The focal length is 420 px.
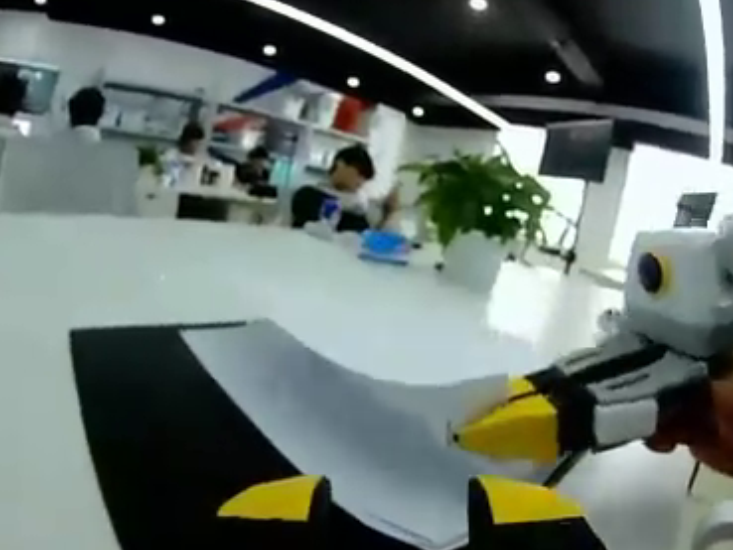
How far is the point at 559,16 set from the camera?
2992mm

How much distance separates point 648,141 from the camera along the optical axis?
4.355m

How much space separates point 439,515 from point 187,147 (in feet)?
15.090

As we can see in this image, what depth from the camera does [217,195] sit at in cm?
319.0

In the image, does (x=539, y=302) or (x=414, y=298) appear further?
(x=539, y=302)

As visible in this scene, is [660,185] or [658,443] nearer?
[658,443]

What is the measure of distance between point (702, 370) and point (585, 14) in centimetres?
391.9

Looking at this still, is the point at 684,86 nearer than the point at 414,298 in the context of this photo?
No

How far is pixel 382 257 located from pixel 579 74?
14.624 feet

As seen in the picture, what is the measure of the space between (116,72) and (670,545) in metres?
5.545

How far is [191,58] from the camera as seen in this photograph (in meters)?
4.577

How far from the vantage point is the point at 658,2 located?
2.121 metres

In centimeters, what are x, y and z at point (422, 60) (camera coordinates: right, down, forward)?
(67.8, -279.3, 492.6)

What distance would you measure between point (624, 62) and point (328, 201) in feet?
12.848

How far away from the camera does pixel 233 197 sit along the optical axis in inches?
128.79

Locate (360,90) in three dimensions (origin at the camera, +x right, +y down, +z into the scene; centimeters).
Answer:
(-12.3, -289.1, 614.4)

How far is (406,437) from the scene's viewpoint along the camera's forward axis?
0.256 meters

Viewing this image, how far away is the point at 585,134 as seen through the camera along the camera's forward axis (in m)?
2.047

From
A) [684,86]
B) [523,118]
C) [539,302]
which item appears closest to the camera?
[539,302]

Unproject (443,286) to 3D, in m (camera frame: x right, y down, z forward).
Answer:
(0.162, 0.024, 0.874)

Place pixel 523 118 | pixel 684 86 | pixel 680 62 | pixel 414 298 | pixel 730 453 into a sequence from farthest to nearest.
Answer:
pixel 523 118 > pixel 684 86 > pixel 680 62 > pixel 414 298 > pixel 730 453

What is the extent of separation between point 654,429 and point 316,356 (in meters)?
0.265

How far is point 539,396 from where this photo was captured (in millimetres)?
190
